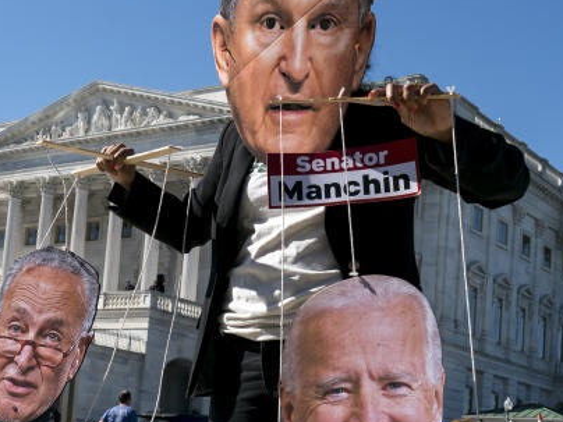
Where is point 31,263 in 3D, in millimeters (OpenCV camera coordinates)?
(-1007, 211, 4199)

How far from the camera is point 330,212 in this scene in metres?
3.39

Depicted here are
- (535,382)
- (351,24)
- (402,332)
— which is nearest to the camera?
(402,332)

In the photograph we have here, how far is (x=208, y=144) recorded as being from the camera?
163ft

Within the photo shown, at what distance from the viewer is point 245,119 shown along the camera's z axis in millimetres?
3725

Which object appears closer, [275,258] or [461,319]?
[275,258]

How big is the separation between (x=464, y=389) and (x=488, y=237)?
10555 mm

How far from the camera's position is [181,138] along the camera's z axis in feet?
170

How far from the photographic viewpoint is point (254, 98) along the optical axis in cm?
369

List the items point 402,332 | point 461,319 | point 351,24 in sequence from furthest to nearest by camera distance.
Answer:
point 461,319 > point 351,24 > point 402,332

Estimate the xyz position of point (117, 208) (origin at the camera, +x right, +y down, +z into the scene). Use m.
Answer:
(-0.64, -0.01, 4.13)

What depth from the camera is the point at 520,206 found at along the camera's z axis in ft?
205

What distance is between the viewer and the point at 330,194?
3.33 m

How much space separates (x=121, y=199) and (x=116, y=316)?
142 ft

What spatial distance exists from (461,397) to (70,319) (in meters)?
51.0

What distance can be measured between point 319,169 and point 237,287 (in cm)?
54

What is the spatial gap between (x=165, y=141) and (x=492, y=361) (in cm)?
2321

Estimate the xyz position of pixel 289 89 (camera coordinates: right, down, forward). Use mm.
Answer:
(21, -405, 3622)

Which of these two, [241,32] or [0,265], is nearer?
[241,32]

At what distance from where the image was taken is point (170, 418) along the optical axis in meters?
31.4

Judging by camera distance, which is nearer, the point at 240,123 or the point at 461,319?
the point at 240,123

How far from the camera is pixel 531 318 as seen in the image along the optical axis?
6728cm

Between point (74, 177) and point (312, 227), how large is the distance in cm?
142
